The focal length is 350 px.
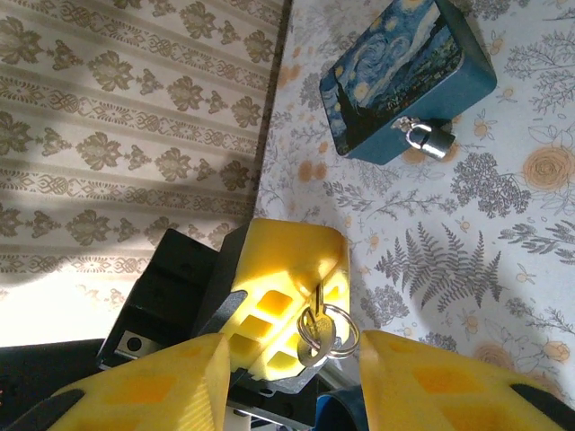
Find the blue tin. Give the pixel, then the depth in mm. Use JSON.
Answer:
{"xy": [395, 72], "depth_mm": 376}

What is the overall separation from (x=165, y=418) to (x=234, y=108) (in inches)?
29.55

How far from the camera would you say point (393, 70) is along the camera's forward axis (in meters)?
0.38

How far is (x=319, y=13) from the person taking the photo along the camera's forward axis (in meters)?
0.62

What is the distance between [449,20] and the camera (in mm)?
338

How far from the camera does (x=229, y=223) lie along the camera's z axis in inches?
31.38

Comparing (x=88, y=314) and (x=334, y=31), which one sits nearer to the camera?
(x=334, y=31)

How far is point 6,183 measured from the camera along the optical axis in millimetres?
558

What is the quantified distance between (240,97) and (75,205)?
1.272ft

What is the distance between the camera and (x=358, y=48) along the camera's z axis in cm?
42.3

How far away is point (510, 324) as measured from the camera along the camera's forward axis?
0.33 metres

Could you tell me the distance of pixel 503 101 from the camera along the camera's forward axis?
0.36 m

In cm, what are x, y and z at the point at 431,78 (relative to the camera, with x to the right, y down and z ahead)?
(13.8, -13.3, 34.0)

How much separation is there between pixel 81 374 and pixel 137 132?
557 mm

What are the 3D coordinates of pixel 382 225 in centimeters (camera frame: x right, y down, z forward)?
(12.2, 1.4, 46.6)

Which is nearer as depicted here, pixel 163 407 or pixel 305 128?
pixel 163 407

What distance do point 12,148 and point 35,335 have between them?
32.8cm

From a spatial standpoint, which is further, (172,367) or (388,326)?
(388,326)
